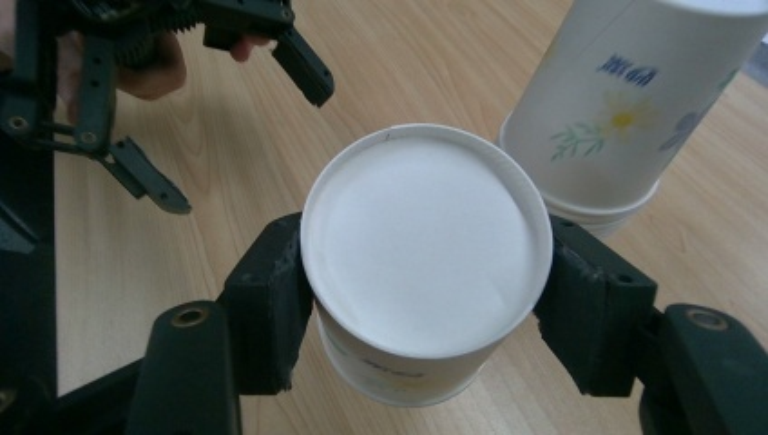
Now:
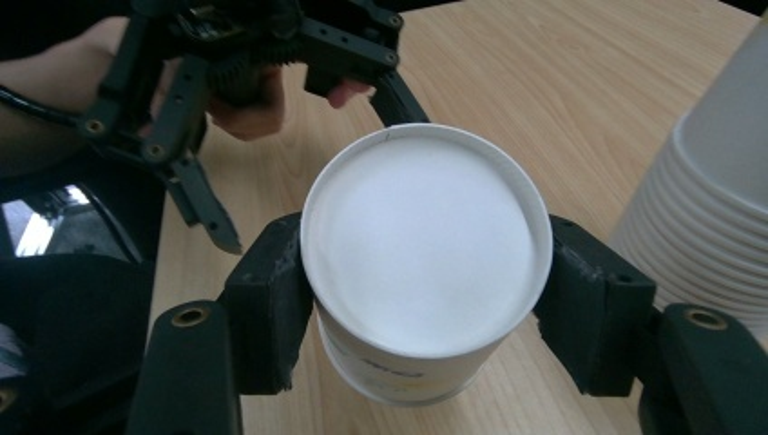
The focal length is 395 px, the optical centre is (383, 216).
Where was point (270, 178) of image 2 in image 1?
[168, 156]
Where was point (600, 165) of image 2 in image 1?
[475, 134]
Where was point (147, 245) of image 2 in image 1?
[40, 223]
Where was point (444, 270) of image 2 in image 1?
moved
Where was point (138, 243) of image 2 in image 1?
[31, 223]
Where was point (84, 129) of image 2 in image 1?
moved
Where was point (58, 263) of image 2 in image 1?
out of view
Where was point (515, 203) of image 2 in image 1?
moved
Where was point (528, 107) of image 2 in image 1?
[417, 76]
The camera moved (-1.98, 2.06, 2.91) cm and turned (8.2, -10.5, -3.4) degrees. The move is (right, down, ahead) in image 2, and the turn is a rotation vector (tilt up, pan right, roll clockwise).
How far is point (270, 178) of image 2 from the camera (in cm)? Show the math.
In image 1: (168, 156)
Lens distortion: small
With the camera's turn undone = (168, 156) rotated by (-8.2, 10.5, 3.4) degrees = (258, 206)
Disparity in y = 206 - 178 = 28 px
Pixels from centre = 206 - 216 = -10 px
Depth = (focal length · move down - pixels from centre · move ahead) / disparity = (395 · 2.06 - (-10) · 2.91) / 28 = (813.7 - (-29.1)) / 28 = 842.8 / 28 = 30.1 cm
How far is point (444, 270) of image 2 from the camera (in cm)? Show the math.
In image 1: it moved, so can't triangulate
Estimated depth ≈ 8.2 cm
